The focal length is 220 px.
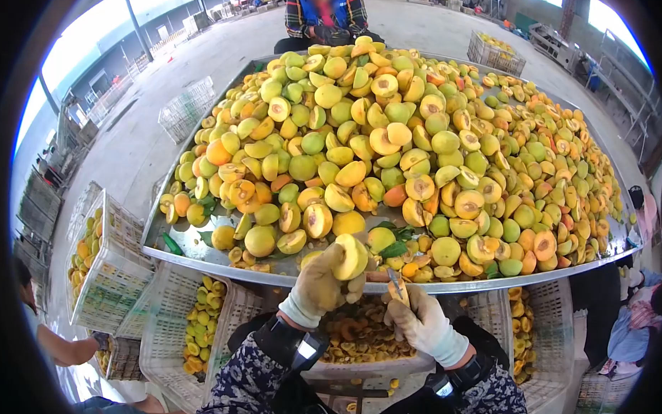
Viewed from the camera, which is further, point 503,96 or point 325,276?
point 503,96

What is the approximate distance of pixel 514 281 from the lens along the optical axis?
0.317m

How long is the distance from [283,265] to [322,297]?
0.180 metres

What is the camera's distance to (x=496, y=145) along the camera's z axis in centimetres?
45.0

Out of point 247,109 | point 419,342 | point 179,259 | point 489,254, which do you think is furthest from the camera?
point 247,109

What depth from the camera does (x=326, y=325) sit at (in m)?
0.633

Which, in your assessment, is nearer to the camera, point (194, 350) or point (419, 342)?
point (419, 342)

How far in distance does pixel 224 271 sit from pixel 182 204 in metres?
0.261

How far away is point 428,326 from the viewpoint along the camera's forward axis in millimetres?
228

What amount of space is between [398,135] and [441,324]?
14.13 inches

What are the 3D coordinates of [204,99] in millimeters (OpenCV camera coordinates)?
(-990, -828, 1348)

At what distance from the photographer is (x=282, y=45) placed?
0.981m

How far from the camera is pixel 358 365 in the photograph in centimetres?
50.7

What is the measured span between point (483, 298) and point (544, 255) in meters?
0.345

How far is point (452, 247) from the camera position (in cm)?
38.3

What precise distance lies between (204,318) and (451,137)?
101.7 cm

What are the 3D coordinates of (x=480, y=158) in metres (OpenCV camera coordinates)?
(0.333, -0.112, 0.403)

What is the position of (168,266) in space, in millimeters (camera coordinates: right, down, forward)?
(-616, 215, 635)

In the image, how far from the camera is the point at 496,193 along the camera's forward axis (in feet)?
1.298

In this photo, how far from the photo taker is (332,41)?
0.822m

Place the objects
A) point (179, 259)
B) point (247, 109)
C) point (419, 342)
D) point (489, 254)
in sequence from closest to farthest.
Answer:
point (419, 342), point (489, 254), point (179, 259), point (247, 109)

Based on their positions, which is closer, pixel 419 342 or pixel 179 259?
pixel 419 342

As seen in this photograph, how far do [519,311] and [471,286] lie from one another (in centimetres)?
57.7
